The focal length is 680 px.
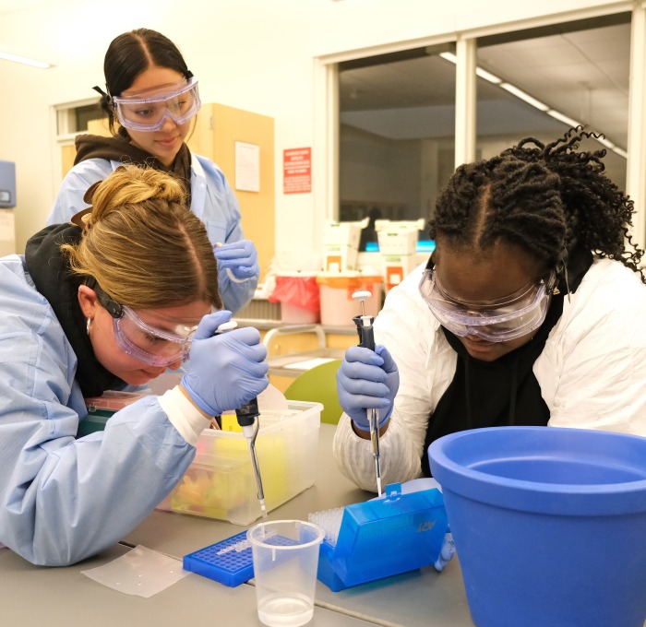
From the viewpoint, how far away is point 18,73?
17.7 ft

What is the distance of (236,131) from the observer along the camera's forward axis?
392 centimetres

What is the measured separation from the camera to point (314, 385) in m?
2.04

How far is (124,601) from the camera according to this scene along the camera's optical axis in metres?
0.84

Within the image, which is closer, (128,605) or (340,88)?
(128,605)

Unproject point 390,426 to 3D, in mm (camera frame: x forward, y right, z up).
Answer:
(1225, 122, -204)

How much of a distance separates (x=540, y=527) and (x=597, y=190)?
777mm

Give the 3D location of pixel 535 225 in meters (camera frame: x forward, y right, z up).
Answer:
(1.07, 0.34, 0.14)

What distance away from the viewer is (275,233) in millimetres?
4250

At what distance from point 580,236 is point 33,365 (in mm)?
969

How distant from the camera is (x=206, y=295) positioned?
3.71ft

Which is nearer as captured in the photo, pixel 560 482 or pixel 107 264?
pixel 560 482

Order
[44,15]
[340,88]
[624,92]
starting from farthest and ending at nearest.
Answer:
[44,15] > [340,88] > [624,92]

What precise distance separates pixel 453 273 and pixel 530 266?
0.12m

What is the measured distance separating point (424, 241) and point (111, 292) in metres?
2.92

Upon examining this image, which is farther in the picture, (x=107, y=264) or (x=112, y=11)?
(x=112, y=11)

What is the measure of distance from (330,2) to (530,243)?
3258mm

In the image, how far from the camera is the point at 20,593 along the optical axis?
868mm

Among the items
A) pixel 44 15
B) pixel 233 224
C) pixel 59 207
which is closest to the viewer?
pixel 59 207

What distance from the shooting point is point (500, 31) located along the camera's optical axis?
11.5ft

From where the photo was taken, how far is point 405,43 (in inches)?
148

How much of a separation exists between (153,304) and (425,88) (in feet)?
11.0

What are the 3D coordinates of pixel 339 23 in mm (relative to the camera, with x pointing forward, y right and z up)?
(3893, 93, 1665)
